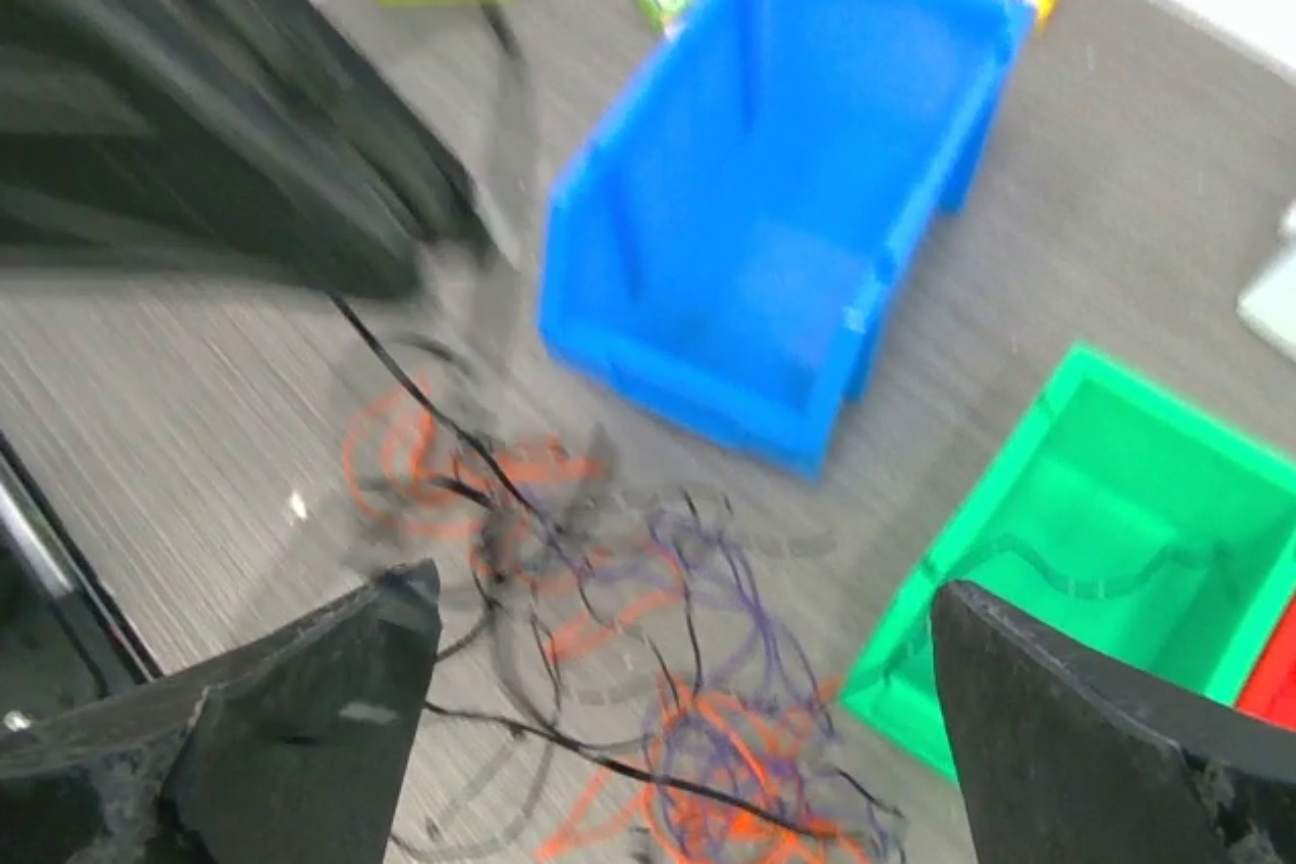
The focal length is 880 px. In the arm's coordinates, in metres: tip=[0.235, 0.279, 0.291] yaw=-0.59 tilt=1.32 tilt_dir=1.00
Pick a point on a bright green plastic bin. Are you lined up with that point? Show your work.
Bright green plastic bin: at (1140, 524)
Going straight down, the gripper lands at: (736, 784)
Offset right in the picture: about 0.198 m
Offset up in the picture: about 0.118 m
Picture right, in the arm's axes = (cos(yaw), sin(yaw)) = (cos(-0.59), sin(-0.59)) = (0.831, -0.556)
Picture up, in the arm's axes = (-sin(yaw), cos(yaw)) = (0.556, 0.831)
Move = offset right * picture right + offset up * picture up = 0.198 * (0.831, -0.556) + 0.118 * (0.556, 0.831) = (0.230, -0.012) m
New position = tip + move = (0.235, 0.279) + (0.230, -0.012) = (0.465, 0.267) m
Length of the move = sqrt(0.230^2 + (-0.012)^2) = 0.230 m
Lined up (within 0.02 m)? 0.230 >= 0.02, so no
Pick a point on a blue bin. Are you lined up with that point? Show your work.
Blue bin: at (773, 162)
Going straight down, the gripper lands at: (736, 784)
Offset right in the picture: about 0.028 m
Offset up in the picture: about 0.351 m
Picture right, in the arm's axes = (cos(yaw), sin(yaw)) = (cos(-0.59), sin(-0.59)) = (0.831, -0.556)
Picture up, in the arm's axes = (-sin(yaw), cos(yaw)) = (0.556, 0.831)
Move = offset right * picture right + offset up * picture up = 0.028 * (0.831, -0.556) + 0.351 * (0.556, 0.831) = (0.218, 0.276) m
New position = tip + move = (0.235, 0.279) + (0.218, 0.276) = (0.453, 0.555) m
Length of the move = sqrt(0.218^2 + 0.276^2) = 0.352 m
Lined up (within 0.02 m)? 0.352 >= 0.02, so no
